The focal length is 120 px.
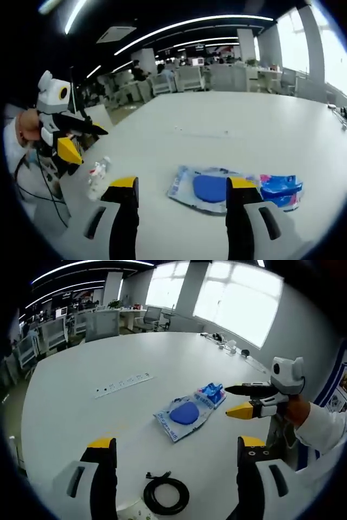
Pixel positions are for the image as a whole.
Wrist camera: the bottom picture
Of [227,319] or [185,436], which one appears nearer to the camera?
[185,436]

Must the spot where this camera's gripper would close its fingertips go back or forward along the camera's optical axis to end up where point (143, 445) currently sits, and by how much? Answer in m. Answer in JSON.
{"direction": "forward", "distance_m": 0.150}

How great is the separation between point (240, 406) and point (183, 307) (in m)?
3.110

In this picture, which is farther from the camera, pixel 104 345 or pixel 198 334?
pixel 198 334

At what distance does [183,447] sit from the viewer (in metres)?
0.297

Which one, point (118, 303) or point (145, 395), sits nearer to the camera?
point (145, 395)

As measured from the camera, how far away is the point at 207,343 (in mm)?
1176

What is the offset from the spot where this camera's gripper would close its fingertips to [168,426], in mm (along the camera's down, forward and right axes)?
(58, 196, -23)

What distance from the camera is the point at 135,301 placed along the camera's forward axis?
3.662 m

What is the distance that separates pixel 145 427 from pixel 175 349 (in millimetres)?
617

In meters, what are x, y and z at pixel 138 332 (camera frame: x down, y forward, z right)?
(-1.547, 2.760, -1.063)

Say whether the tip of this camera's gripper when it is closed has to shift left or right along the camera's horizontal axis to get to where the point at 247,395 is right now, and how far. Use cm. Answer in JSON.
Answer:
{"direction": "right", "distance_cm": 17.2}

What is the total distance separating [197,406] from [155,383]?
0.632 ft

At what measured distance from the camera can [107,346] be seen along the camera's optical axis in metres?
0.626

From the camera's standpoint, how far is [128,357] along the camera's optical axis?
569 millimetres

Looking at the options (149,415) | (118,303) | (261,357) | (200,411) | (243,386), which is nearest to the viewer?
(243,386)

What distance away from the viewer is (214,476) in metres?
0.240

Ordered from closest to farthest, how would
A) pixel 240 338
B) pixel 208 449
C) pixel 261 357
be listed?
pixel 208 449, pixel 261 357, pixel 240 338

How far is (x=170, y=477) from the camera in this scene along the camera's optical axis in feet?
0.734

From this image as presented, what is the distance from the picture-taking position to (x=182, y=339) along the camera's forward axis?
3.316 ft

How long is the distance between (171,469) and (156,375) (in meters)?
0.392

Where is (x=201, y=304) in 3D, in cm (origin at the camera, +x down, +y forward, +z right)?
(-198.4, 211.4, 58.6)

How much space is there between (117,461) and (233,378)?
74.8 cm

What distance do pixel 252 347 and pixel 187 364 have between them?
186.2 centimetres

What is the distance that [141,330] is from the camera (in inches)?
99.98

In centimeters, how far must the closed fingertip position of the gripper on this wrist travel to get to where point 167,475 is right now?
18.1

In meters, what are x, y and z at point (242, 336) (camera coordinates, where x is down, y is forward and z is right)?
(-1.035, 1.828, 1.287)
